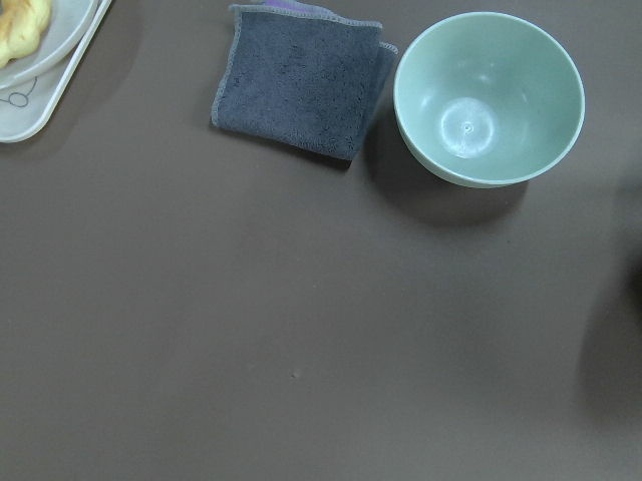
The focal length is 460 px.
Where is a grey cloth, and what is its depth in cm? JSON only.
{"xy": [302, 84], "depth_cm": 38.2}
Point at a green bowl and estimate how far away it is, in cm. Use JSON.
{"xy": [489, 90], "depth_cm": 37.0}
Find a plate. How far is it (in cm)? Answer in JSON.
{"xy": [72, 15], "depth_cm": 39.9}
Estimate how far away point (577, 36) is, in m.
0.40
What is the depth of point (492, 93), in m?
0.37
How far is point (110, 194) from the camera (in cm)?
37.5
